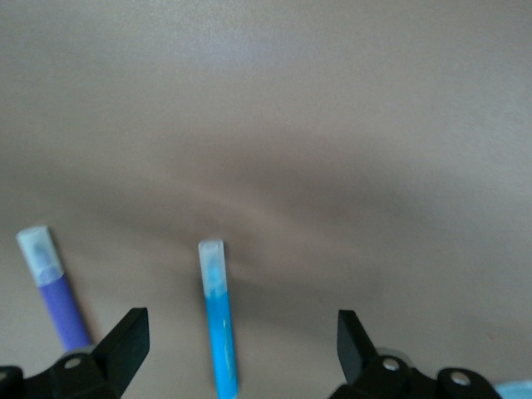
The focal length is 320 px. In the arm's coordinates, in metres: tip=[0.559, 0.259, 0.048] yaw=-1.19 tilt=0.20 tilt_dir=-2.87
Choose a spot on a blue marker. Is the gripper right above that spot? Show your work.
Blue marker: pixel (211, 248)
Going straight down, the gripper lands at: (252, 267)
Gap right in the image: about -0.025 m
Gap up in the image: about 0.015 m
Image right, in the arm's axes = (cos(yaw), sin(yaw)) = (cos(-1.19), sin(-1.19)) = (0.372, -0.928)
Image up, in the arm's axes = (-sin(yaw), cos(yaw)) = (0.928, 0.372)
Move = gap right * image right + gap up * image up = -0.025 * (0.372, -0.928) + 0.015 * (0.928, 0.372) = (0.005, 0.029) m
New position = tip + move = (0.559, 0.259) + (0.005, 0.029) = (0.564, 0.288) m
Distance to move = sqrt(0.005^2 + 0.029^2) = 0.029 m
Lined up (within 0.02 m)? 0.029 >= 0.02, so no
